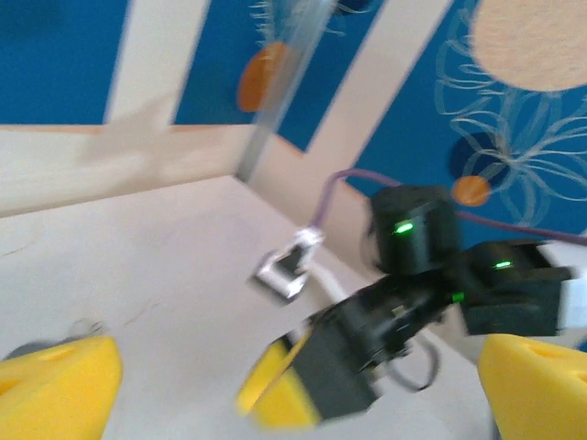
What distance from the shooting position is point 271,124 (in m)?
0.86

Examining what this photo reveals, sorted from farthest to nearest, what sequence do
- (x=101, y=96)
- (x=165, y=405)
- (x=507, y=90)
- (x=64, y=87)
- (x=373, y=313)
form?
(x=507, y=90), (x=101, y=96), (x=64, y=87), (x=165, y=405), (x=373, y=313)

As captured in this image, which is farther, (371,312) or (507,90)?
(507,90)

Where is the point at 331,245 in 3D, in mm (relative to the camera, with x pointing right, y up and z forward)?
(89, -62, 864)

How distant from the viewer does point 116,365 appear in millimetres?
94

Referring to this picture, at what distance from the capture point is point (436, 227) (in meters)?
0.28

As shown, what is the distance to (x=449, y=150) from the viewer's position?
0.69 metres

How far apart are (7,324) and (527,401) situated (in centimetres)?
46.5

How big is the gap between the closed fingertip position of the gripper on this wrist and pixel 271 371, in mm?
243

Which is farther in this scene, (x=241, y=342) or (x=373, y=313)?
(x=241, y=342)

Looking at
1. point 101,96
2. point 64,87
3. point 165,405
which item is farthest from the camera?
point 101,96

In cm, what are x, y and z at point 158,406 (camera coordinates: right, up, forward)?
(-14.3, -19.6, 37.5)

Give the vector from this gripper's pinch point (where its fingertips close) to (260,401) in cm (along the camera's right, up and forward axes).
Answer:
(-2.2, -7.8, 12.8)

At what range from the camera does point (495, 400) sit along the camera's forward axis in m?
0.09

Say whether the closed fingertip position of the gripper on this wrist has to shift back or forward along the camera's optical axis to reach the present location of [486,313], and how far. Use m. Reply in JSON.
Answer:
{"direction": "forward", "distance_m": 0.183}

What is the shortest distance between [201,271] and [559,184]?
0.62 metres

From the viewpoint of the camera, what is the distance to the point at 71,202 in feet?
1.88

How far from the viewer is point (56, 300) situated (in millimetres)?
419

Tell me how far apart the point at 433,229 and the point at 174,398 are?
32.2 centimetres

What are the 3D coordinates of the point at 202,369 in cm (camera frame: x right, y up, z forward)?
(-11.1, -18.1, 43.2)

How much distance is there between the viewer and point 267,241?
28.26 inches

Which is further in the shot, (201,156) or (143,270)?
(201,156)

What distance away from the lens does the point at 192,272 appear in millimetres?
555

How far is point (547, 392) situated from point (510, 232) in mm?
699

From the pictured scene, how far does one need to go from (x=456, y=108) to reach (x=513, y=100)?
0.09 meters

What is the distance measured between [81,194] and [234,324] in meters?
0.33

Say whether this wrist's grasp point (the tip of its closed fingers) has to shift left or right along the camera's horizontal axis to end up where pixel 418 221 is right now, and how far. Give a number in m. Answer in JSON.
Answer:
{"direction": "right", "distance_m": 0.094}
